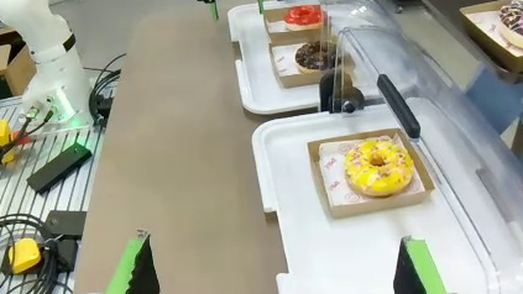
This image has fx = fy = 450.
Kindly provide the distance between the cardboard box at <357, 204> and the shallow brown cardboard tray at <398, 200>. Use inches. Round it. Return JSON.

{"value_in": 2}

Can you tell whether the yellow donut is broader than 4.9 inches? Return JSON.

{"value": false}

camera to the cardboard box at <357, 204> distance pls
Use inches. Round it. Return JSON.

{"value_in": 22}

